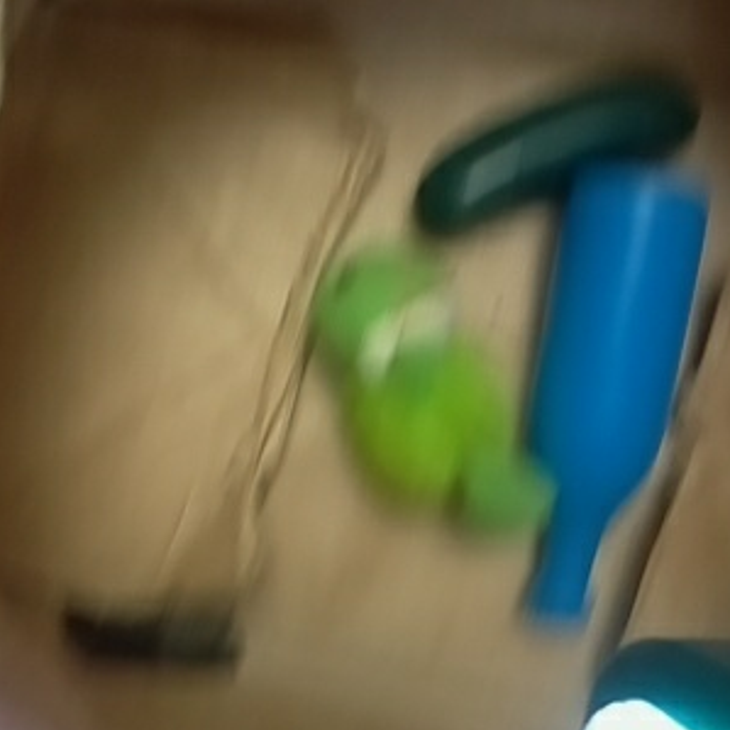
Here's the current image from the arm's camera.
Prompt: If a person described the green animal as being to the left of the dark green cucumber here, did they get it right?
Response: Yes

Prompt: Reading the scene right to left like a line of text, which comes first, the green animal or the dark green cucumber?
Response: The dark green cucumber

